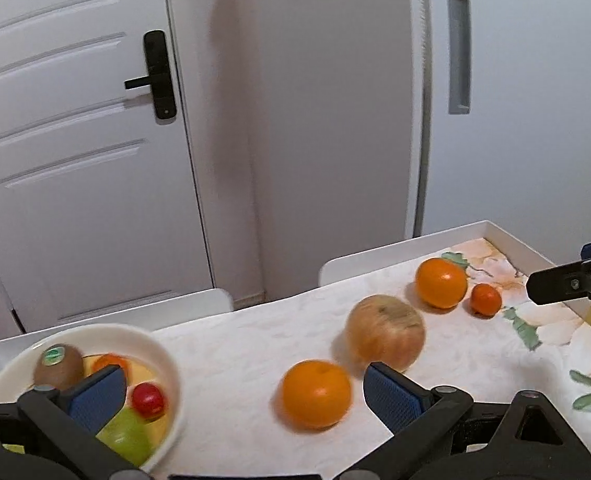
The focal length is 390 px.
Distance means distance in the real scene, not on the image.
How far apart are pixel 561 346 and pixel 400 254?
0.767 feet

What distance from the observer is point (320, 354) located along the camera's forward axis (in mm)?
364

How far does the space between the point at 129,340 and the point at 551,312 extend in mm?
482

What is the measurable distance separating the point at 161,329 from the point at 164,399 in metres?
0.112

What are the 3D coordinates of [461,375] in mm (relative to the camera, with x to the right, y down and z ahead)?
(162, 123, 332)

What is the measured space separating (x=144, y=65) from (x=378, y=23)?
0.796m

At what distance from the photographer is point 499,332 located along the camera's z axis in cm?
38.0

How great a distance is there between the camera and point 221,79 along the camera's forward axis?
1.128m

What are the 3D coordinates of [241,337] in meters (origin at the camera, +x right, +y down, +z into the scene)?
(-0.054, 0.099, 0.387)

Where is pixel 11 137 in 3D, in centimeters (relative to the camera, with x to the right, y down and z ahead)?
(-84.0, -34.1, 92.5)

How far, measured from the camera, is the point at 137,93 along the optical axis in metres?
1.046

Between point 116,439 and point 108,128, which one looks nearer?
point 116,439

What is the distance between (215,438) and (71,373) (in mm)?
146

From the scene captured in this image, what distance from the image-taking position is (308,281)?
104.2 centimetres

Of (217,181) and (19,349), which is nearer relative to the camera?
(19,349)

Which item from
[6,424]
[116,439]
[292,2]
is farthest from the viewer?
[292,2]

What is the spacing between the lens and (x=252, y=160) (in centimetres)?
127.2

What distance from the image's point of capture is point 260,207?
131.6 cm

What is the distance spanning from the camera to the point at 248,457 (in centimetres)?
26.5

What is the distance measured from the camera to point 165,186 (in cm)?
120.5

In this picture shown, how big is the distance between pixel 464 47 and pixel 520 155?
0.834ft

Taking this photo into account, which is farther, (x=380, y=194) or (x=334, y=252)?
(x=334, y=252)

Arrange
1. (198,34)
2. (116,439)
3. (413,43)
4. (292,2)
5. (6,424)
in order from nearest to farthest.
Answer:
(6,424) < (116,439) < (413,43) < (292,2) < (198,34)
